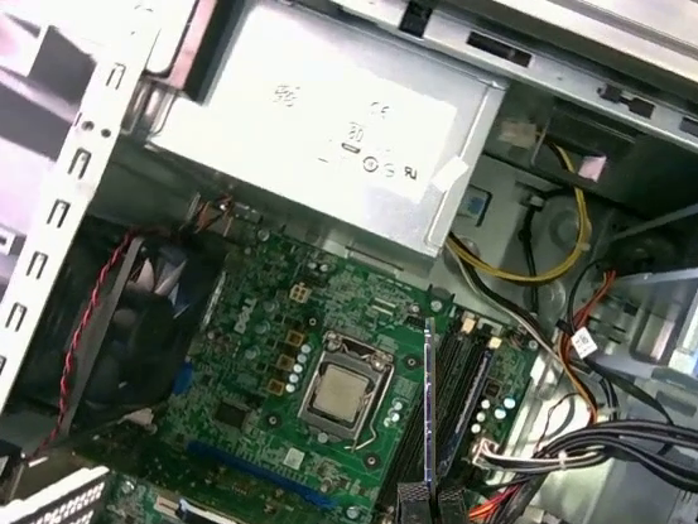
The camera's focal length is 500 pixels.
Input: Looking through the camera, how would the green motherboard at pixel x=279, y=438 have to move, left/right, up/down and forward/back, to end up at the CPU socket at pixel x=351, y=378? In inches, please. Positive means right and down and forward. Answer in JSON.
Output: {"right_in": 2.0, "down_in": -1.7, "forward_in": -0.3}
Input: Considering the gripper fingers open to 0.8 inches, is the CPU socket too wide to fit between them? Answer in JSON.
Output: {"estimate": true}
